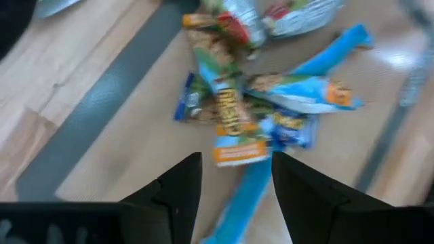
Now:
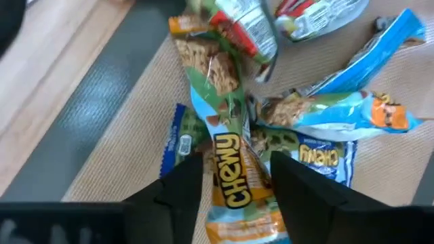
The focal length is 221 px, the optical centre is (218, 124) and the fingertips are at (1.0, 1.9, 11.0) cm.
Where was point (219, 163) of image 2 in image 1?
[221, 107]
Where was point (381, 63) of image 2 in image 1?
[336, 59]
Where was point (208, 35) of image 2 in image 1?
[213, 27]
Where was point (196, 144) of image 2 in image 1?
[202, 99]
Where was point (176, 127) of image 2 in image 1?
[186, 88]
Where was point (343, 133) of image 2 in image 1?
[306, 105]
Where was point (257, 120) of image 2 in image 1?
[245, 88]
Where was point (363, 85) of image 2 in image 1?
[324, 74]
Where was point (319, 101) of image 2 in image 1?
[289, 78]
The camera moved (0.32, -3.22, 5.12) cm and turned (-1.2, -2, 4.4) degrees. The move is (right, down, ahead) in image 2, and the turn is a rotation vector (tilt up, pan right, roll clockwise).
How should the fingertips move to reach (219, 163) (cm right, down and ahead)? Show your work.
Match in image 1: (221, 107)
Lens distortion: small
With the camera's turn undone = (221, 107) rotated by (1.2, 2, -4.4) degrees = (227, 102)
Shift in y = 102 - 163 = -61 px
Pixels from centre = 102 - 124 = -22 px
Depth = (focal length * move down - pixels from centre * move ahead) / shift = (221 * (-3.22) - (-22) * 5.12) / (-61) = (-711.62 - (-112.64)) / (-61) = -598.98 / (-61) = 9.8 cm
Right of the camera = (x - centre x) * depth / focal length = (219 - 218) * 9.8 / 221 = 0.0 cm
Down from the camera = (y - centre y) * depth / focal length = (163 - 124) * 9.8 / 221 = 1.7 cm
From the fingertips = (right, down, depth) - fingertips = (0.0, 1.7, 9.8) - (1.0, 1.9, 11.0) = (-1.0, -0.2, -1.2) cm
If I closed now, would that point be between the fingertips? yes
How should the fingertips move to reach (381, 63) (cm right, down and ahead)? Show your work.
Match in image 1: (336, 59)
Lens distortion: small
With the camera's turn undone = (336, 59) rotated by (1.2, 2, -4.4) degrees = (341, 43)
Shift in x = 341 - 381 = -40 px
Pixels from centre = 341 - 218 = 123 px
Depth = (focal length * move right - pixels from centre * move ahead) / shift = (221 * 0.32 - 123 * 5.12) / (-40) = (70.72 - 629.76) / (-40) = -559.04 / (-40) = 14.0 cm
Right of the camera ~ 10.5 cm
Down from the camera ~ -4.0 cm
From the fingertips = (right, down, depth) - fingertips = (10.5, -4.0, 14.0) - (1.0, 1.9, 11.0) = (9.5, -5.9, 3.0) cm
If I closed now, would that point be between the fingertips? no
